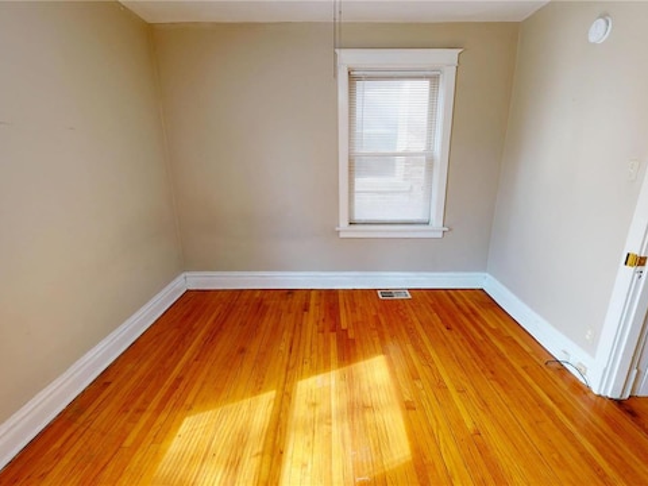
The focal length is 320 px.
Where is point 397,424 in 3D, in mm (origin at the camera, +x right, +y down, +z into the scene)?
(387, 947, 1636)

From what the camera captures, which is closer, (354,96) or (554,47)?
(554,47)

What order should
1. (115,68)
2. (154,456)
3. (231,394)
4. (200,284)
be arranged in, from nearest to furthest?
1. (154,456)
2. (231,394)
3. (115,68)
4. (200,284)

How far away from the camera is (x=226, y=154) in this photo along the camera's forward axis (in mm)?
2933

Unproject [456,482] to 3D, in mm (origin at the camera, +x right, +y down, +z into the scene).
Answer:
(572, 1026, 1334)

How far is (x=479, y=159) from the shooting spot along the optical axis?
2864mm

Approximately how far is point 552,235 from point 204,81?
3030mm

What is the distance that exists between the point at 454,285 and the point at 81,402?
3079 millimetres

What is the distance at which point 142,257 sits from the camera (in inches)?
102

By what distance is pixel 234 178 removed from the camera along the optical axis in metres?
3.00

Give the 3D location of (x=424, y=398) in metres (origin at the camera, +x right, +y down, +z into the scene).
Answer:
(0.58, 0.90, 1.81)

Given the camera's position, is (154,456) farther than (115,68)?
No

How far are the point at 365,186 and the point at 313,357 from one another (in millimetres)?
1633

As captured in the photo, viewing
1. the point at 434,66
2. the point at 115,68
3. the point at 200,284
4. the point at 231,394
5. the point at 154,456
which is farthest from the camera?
the point at 200,284

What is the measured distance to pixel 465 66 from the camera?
2.66 metres

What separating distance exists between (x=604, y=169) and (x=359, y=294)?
208cm

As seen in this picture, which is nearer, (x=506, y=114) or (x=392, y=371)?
(x=392, y=371)

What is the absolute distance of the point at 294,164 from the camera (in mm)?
2939

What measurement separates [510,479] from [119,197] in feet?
9.16

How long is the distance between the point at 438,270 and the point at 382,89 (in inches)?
71.3

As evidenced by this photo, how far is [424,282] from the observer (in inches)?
127

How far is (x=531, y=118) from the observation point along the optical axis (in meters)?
2.44

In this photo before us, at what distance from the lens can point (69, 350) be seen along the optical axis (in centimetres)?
187
